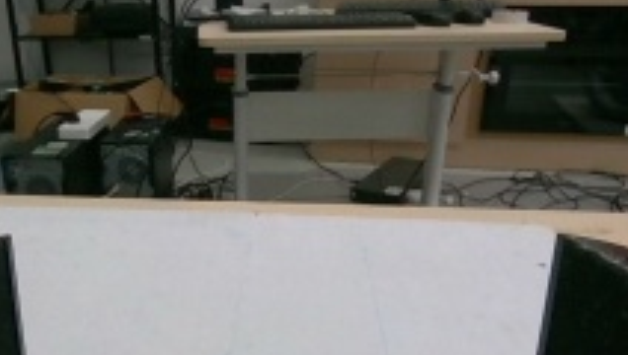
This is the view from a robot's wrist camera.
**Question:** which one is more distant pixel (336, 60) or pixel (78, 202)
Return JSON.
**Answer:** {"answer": "pixel (336, 60)"}

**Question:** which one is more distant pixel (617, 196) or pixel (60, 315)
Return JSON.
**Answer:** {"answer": "pixel (617, 196)"}

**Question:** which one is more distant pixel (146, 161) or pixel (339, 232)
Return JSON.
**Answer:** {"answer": "pixel (146, 161)"}

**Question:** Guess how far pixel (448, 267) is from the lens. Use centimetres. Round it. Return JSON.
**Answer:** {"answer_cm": 39}

